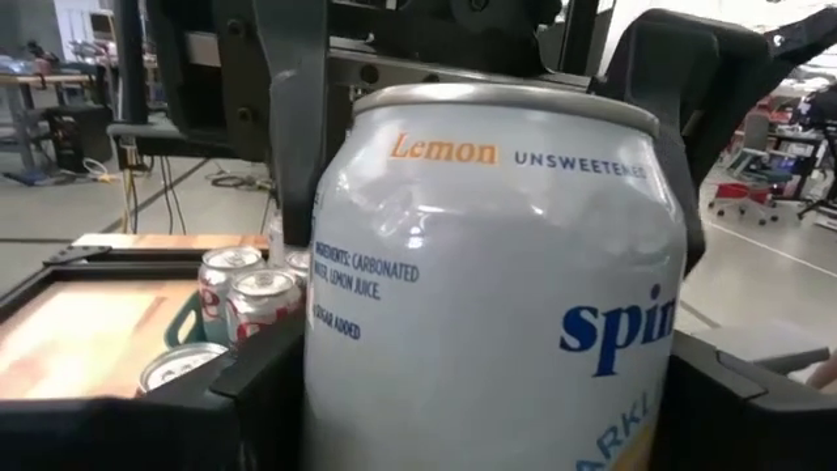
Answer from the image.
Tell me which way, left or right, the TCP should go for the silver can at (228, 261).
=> Left.
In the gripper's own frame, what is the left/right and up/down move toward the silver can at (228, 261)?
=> Left 20.0 cm, then down 10.4 cm.
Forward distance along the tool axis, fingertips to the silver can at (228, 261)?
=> 28.2 cm.
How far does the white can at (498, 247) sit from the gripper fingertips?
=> 5.9 cm.
